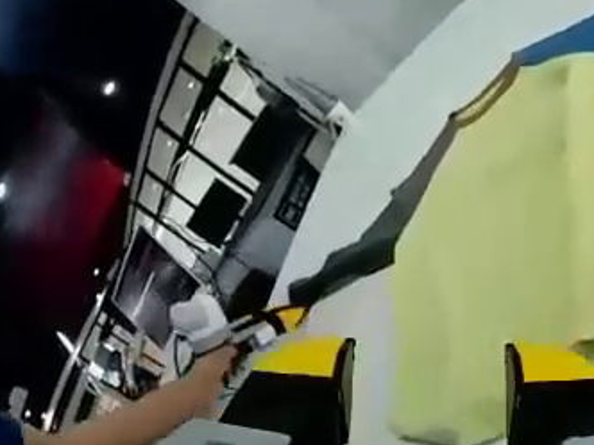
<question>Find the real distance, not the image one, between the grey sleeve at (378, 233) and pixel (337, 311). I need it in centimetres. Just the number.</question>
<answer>12.6</answer>
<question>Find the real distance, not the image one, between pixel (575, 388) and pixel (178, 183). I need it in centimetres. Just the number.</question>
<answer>548.9</answer>
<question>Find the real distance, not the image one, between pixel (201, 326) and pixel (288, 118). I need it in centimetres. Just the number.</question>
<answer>264.9</answer>
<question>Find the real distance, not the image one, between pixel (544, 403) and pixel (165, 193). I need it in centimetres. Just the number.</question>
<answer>578.5</answer>
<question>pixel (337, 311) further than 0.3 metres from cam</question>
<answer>Yes.</answer>
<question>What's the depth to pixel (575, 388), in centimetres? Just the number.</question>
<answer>6.4</answer>
